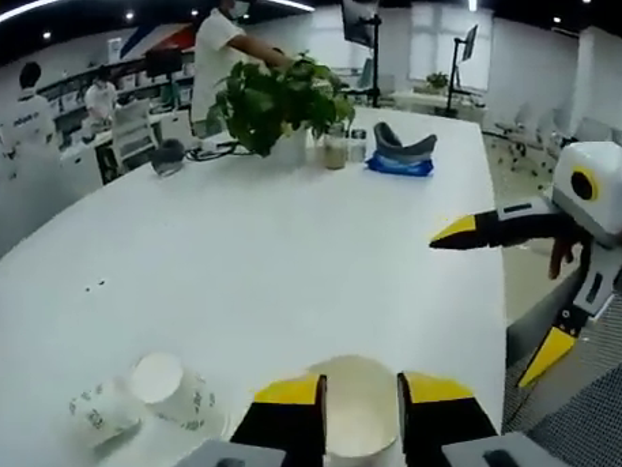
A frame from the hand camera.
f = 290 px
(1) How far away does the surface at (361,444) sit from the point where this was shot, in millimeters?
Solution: The surface at (361,444) is at a depth of 129 mm.
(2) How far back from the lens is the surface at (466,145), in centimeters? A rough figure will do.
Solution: Measured from the camera, the surface at (466,145) is 102 cm away.
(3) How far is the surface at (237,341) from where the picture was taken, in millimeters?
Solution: The surface at (237,341) appears at a camera distance of 315 mm.
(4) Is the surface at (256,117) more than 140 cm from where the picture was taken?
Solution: No.
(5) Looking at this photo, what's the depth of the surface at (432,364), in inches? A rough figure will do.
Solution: The surface at (432,364) is at a depth of 10 in.
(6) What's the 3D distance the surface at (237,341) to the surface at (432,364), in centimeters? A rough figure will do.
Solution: The estimated distance from the surface at (432,364) to the surface at (237,341) is 22 cm.
